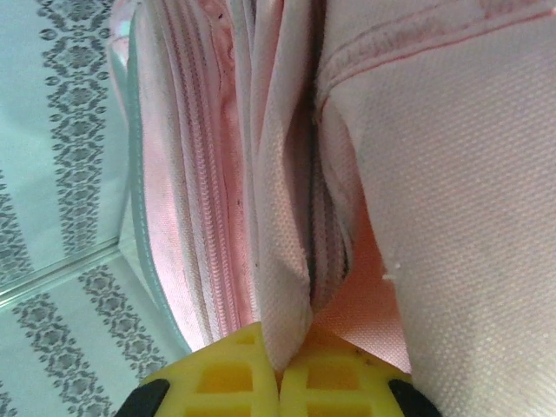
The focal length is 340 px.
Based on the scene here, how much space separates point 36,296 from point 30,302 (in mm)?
16

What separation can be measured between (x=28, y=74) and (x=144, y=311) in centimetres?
62.1

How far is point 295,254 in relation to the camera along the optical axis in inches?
2.82

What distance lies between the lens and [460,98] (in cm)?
5.3

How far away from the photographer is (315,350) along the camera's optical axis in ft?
0.239

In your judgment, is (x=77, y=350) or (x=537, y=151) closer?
(x=537, y=151)

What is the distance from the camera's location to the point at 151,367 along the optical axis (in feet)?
2.571

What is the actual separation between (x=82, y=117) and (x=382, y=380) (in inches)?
19.74

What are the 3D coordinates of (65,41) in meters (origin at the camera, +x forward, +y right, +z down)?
(0.348, -0.219, -0.176)

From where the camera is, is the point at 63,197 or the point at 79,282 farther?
the point at 79,282

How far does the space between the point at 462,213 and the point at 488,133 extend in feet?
0.042

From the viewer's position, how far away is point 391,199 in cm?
6.0

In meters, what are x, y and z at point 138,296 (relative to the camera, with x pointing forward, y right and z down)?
(0.844, -0.346, 0.210)

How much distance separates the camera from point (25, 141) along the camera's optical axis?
42.7cm

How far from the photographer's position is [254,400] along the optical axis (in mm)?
59

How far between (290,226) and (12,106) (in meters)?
0.441

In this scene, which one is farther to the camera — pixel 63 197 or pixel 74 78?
pixel 63 197

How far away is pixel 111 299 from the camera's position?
32.01 inches

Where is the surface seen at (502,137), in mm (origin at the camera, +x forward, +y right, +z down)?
(51, 34, -11)

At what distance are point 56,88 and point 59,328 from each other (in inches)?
22.63

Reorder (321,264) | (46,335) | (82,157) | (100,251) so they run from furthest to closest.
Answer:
(100,251) > (46,335) > (82,157) > (321,264)

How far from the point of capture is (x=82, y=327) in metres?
0.759

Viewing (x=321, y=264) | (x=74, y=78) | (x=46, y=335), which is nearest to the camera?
(x=321, y=264)
